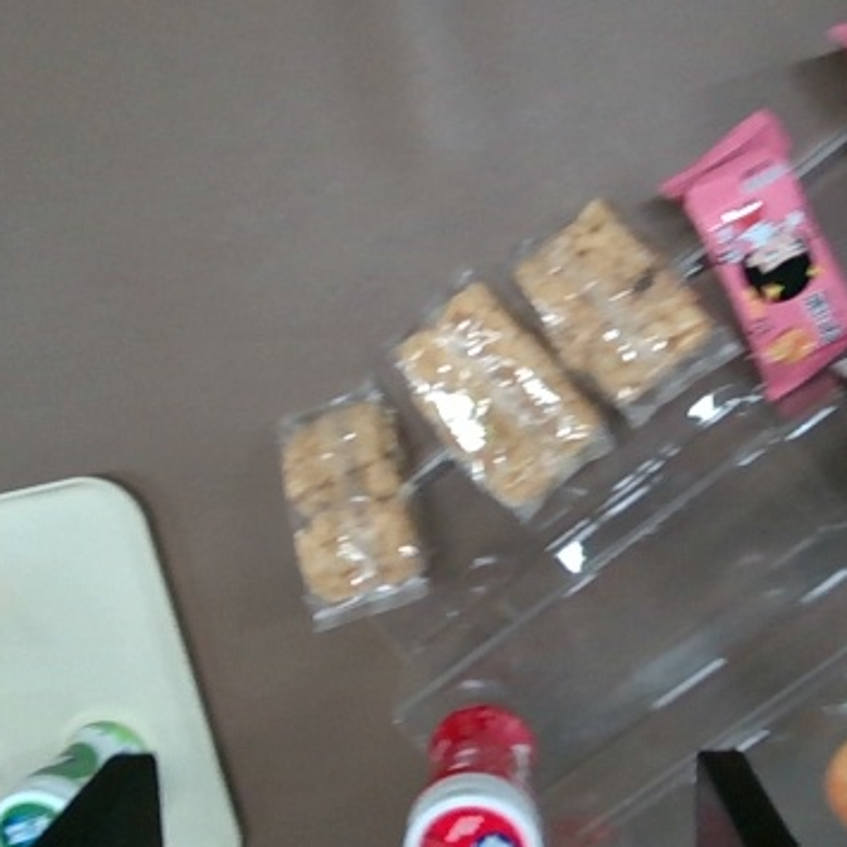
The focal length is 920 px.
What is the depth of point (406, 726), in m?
0.55
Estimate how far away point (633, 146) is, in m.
0.48
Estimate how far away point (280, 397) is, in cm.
51.7
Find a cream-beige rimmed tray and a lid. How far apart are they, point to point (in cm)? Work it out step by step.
Cream-beige rimmed tray: pixel (72, 645), depth ~ 55.1 cm
Lid: pixel (475, 831), depth ~ 37.1 cm
Difference in the image plane ~ 24.9 cm
Depth difference = 55.1 - 37.1 = 18.0 cm
Total distance = sqrt(difference in the image plane**2 + depth difference**2) = sqrt(24.9**2 + 18.0**2) = 30.7 cm
